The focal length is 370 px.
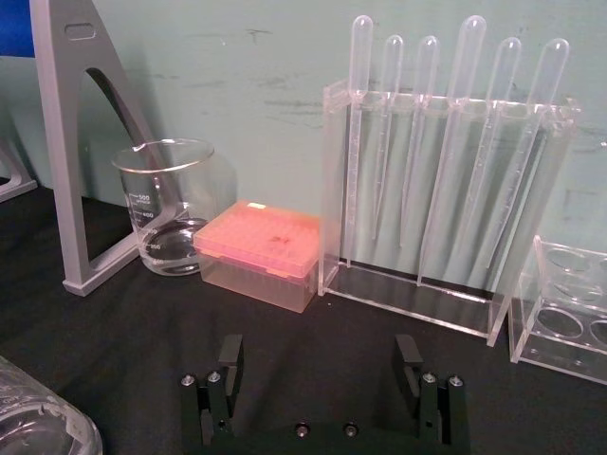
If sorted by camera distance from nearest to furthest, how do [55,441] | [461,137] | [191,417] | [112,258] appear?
[191,417] → [55,441] → [461,137] → [112,258]

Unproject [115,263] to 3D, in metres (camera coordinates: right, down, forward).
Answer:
(-0.191, 0.037, 0.382)

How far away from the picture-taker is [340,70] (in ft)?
1.042

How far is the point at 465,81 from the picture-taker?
267 millimetres

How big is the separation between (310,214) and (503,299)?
0.638 ft

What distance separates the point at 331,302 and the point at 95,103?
36.9 centimetres

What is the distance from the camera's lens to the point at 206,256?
0.350m

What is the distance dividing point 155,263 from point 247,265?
0.352 ft

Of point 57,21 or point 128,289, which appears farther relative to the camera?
point 128,289

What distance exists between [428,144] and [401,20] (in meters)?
0.098

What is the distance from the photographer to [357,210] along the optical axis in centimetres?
37.2

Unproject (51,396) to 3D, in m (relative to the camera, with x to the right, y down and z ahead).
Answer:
(-0.130, 0.088, 0.193)

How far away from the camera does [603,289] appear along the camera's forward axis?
0.270 meters

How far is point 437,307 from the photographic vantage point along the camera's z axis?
33.8 cm

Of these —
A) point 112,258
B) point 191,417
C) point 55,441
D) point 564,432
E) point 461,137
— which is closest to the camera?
point 191,417

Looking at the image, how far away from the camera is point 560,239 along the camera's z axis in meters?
0.309

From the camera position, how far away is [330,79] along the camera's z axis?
0.324 metres

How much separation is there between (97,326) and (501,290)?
349mm

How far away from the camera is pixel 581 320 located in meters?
0.288

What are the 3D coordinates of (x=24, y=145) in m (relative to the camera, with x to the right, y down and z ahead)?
(-0.412, -0.122, 0.550)

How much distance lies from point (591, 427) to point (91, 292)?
41.7cm

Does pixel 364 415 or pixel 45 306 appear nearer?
pixel 364 415

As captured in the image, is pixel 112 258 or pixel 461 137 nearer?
pixel 461 137
